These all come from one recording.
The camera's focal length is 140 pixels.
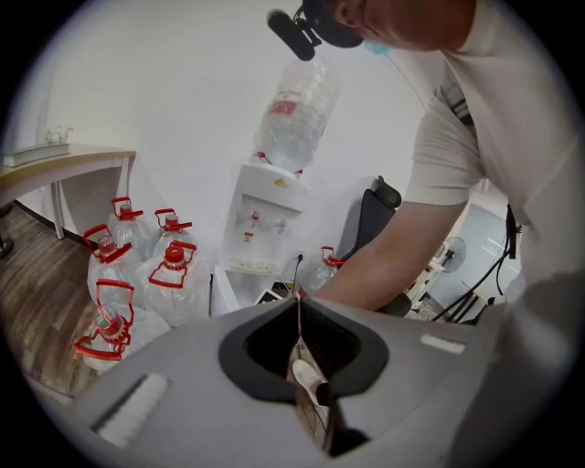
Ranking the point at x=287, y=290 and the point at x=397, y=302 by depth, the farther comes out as the point at x=287, y=290.
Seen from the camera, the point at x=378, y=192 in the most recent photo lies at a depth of 0.852m.
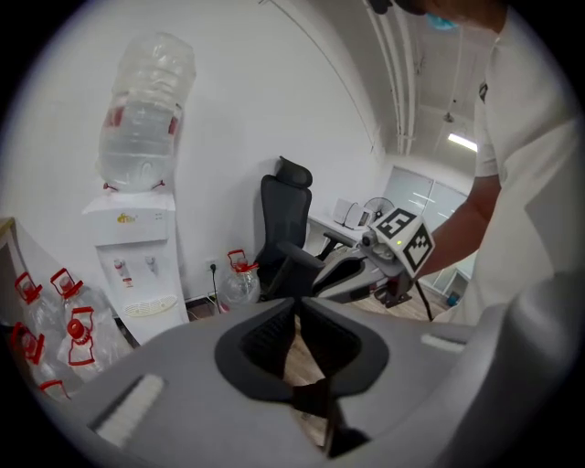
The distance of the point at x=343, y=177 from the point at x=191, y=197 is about 1.340m.
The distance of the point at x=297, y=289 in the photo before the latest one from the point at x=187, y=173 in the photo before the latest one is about 0.920m.
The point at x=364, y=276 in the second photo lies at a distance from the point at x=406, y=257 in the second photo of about 0.062m.
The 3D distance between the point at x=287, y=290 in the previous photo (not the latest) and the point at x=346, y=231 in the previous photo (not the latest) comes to 0.622m.
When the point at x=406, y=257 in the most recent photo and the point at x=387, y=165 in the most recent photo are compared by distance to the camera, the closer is the point at x=406, y=257 in the most recent photo.
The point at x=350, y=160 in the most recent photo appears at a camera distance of 1.305m.
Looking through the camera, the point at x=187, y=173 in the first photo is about 0.543m away.
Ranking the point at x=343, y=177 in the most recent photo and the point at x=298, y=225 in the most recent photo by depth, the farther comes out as the point at x=343, y=177 in the most recent photo.
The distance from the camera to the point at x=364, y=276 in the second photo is 0.173m.
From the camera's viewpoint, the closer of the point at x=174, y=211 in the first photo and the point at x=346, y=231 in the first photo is the point at x=174, y=211 in the first photo.
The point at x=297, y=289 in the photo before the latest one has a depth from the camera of 0.877m.
